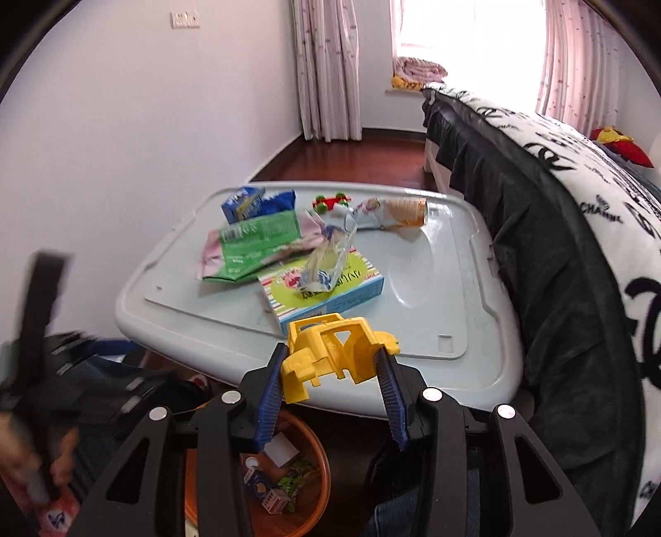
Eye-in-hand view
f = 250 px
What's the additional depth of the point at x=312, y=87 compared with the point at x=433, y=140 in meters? 0.675
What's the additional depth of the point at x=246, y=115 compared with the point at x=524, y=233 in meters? 0.757
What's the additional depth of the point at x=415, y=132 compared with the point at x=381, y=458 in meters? 1.383
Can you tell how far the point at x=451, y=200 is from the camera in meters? 0.480
